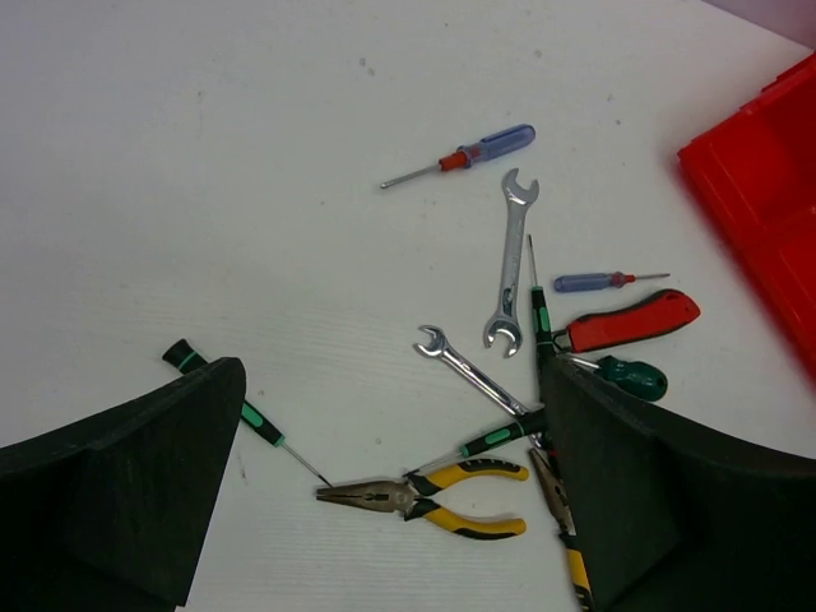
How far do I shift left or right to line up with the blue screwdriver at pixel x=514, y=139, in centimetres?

Right 10.0 cm

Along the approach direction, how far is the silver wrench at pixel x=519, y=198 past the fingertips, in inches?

11.1 in

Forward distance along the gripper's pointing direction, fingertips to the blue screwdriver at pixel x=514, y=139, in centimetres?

32.4 cm

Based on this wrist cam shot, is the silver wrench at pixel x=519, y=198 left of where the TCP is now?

No

